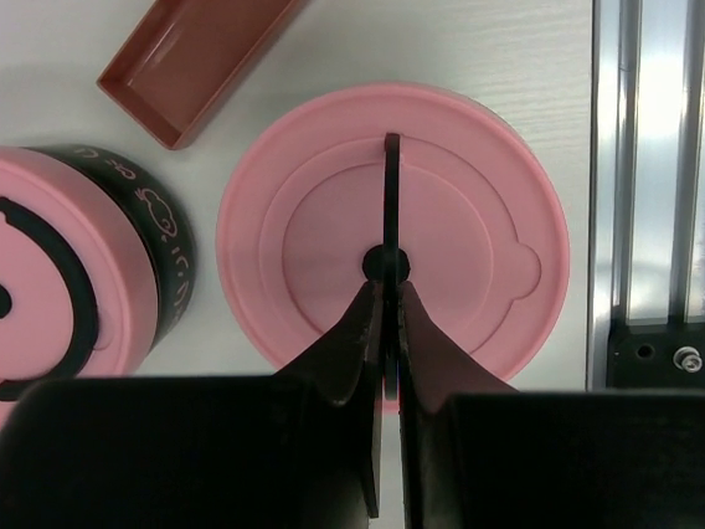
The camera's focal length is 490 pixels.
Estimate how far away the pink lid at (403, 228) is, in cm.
16.5
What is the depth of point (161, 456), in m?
0.031
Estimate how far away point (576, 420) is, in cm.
3.2
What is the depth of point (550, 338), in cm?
26.4
